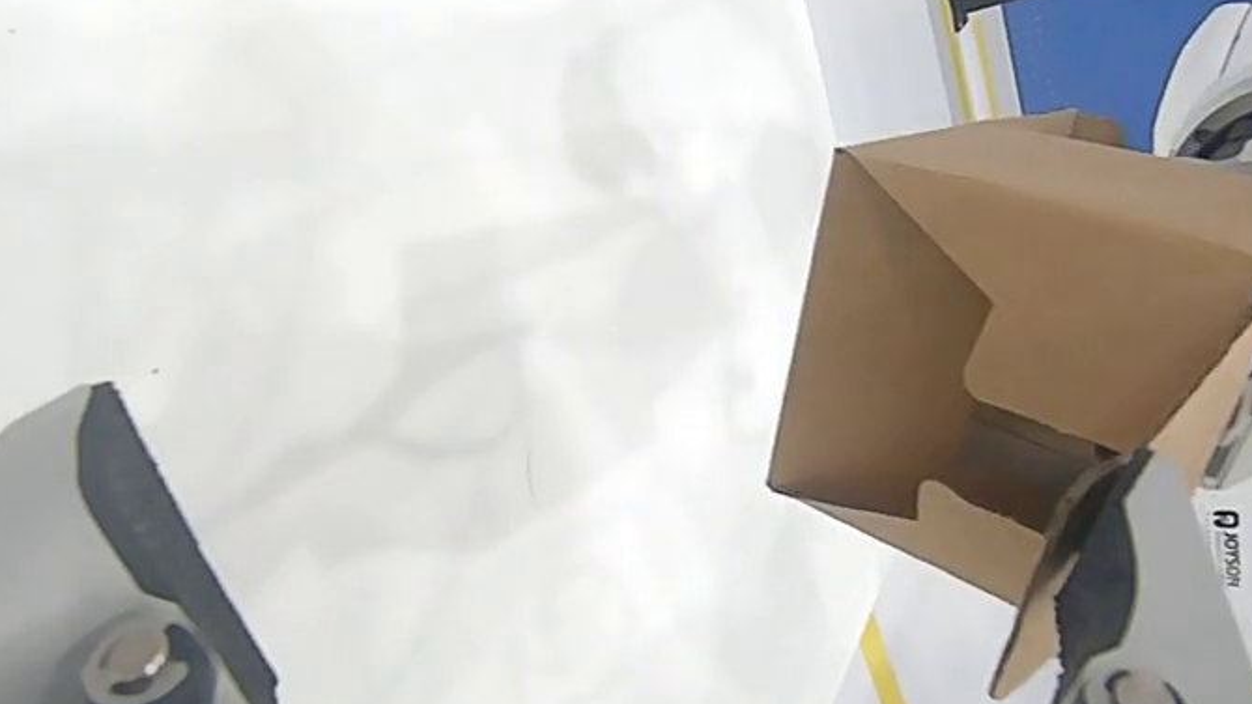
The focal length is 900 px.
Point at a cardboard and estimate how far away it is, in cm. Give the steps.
Position in the image: (1030, 295)
Opposite edges: (809, 277), (1228, 420)
Span in pixels = sqrt((1228 - 809)**2 + (420 - 277)**2) = 443 px
Physical span ~ 8.1 cm
Depth = focal length * physical span / span in pixels = 900 * 8.1 / 443 = 16.5 cm
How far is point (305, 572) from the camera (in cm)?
25.0
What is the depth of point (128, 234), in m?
0.21
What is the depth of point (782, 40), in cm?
50.2
